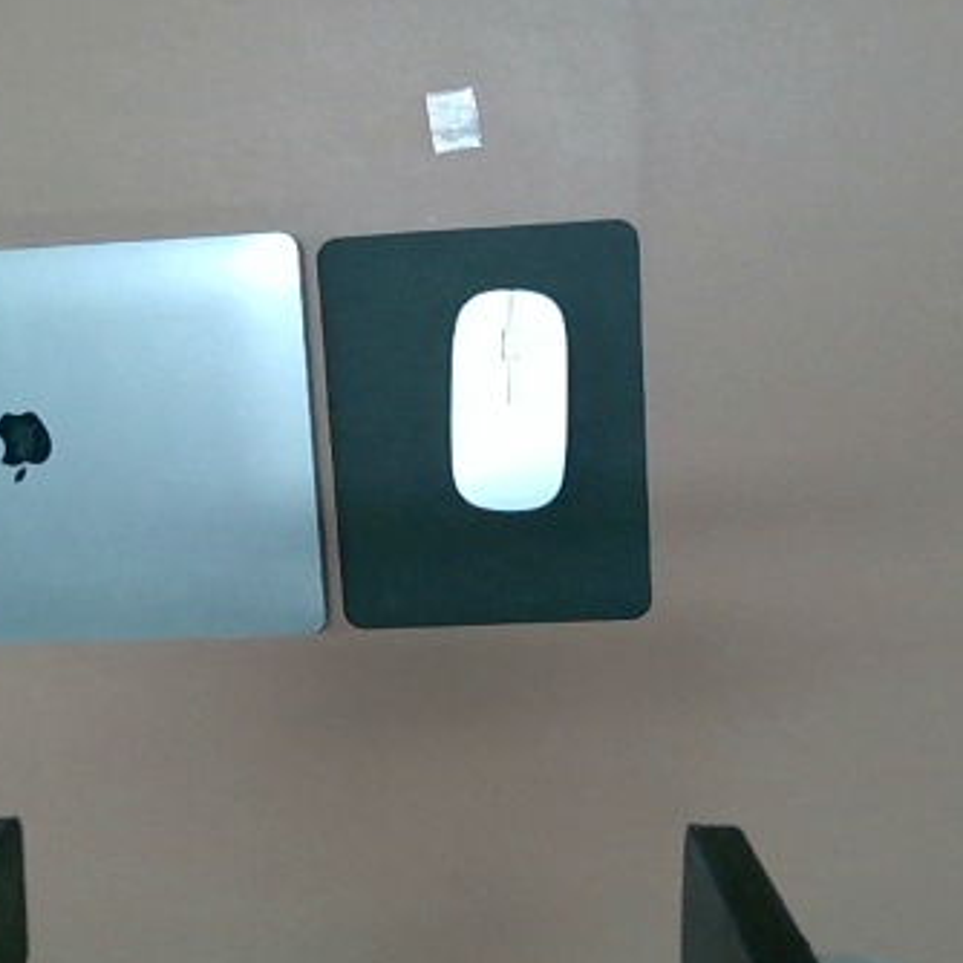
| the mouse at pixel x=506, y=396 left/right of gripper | right |
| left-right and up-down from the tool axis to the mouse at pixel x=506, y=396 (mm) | right by 50, up by 42 |
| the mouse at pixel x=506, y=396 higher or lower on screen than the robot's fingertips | higher |
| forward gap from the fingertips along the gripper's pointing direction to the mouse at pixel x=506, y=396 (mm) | 414 |
